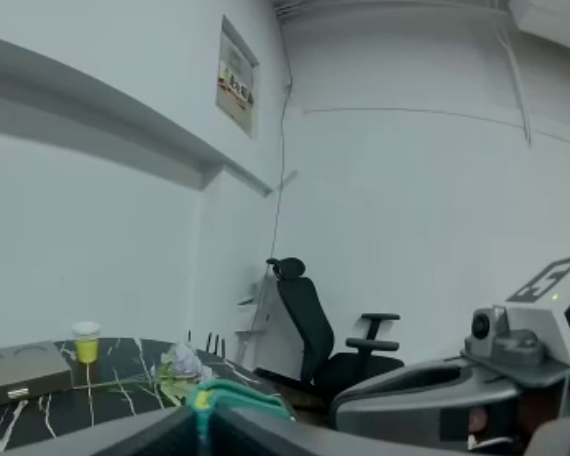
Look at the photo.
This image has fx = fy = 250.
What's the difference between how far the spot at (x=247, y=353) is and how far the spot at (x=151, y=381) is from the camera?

1.30 m

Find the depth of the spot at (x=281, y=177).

1.96 m

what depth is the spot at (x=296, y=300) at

1.47 m

